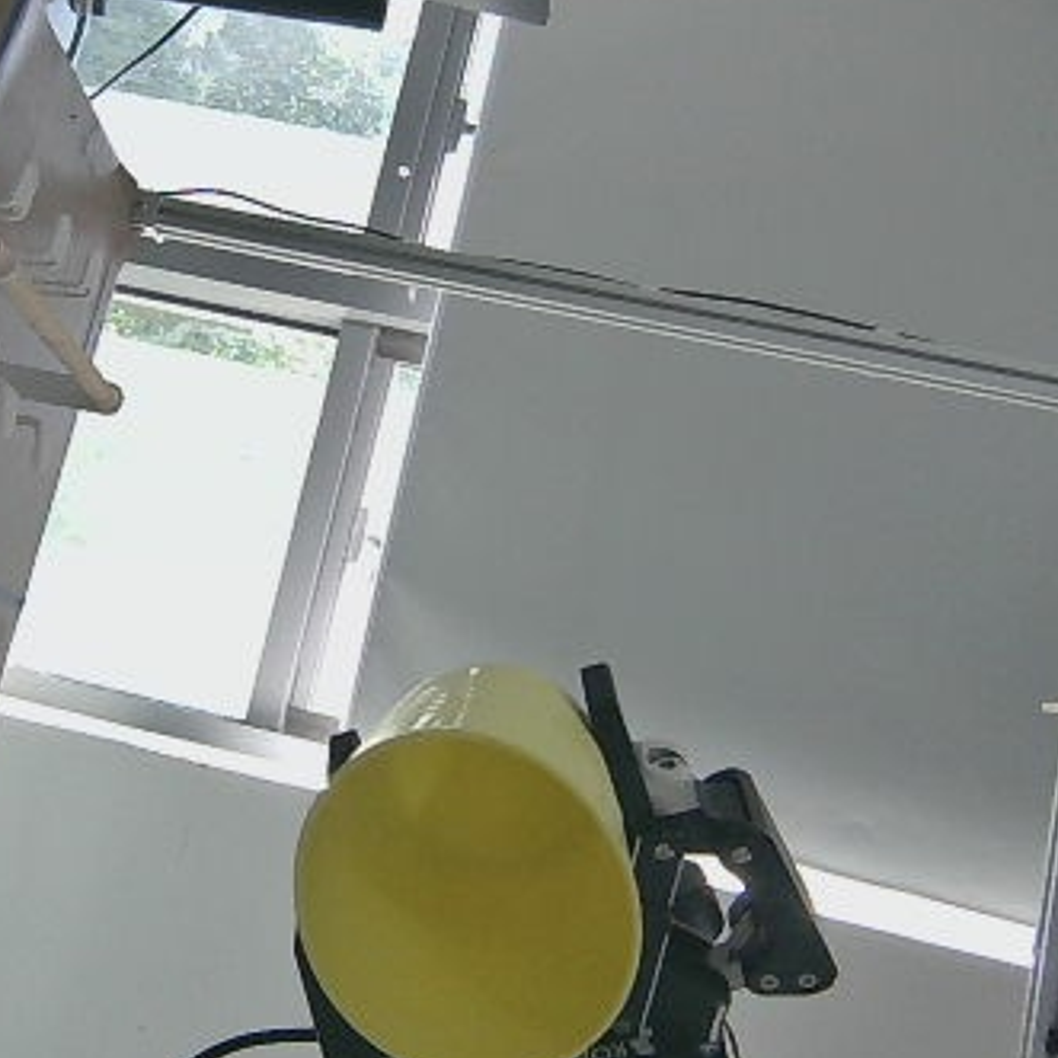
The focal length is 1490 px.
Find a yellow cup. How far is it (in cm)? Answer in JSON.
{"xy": [468, 922], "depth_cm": 38.4}
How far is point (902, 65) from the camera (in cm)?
266.8
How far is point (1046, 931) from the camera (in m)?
1.20
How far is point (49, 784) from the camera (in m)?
2.47
